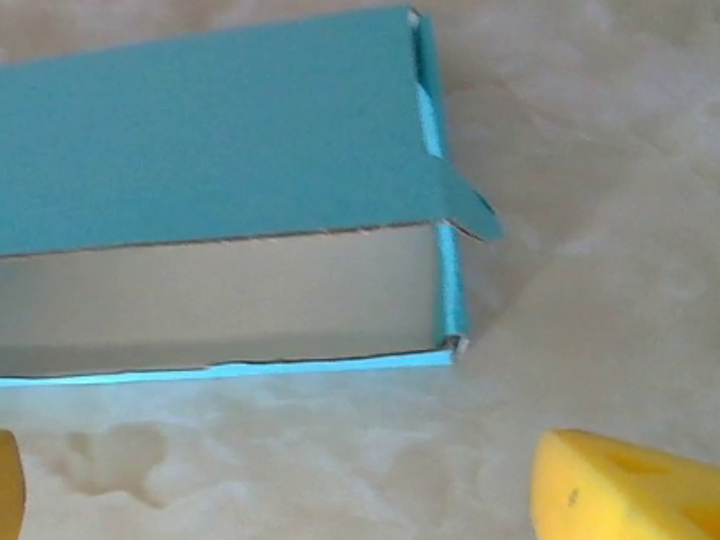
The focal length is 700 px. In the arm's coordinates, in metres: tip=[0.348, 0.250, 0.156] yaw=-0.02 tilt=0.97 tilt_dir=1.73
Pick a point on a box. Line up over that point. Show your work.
Box: pixel (185, 134)
Going straight down, the gripper lands at: (389, 528)
Error right in the picture: about -0.042 m
Error up in the picture: about 0.101 m
Picture right, in the arm's axes = (cos(yaw), sin(yaw)) = (cos(-0.02), sin(-0.02)) = (1.000, -0.020)
Picture up, in the arm's axes = (-sin(yaw), cos(yaw)) = (0.020, 1.000)
Move = error right * picture right + error up * picture up = -0.042 * (1.000, -0.020) + 0.101 * (0.020, 1.000) = (-0.040, 0.102) m
New position = tip + move = (0.348, 0.250) + (-0.040, 0.102) = (0.308, 0.352) m
Length of the move = sqrt((-0.040)^2 + 0.102^2) = 0.110 m
Lined up before moving (within 0.02 m)? 0.110 >= 0.02, so no
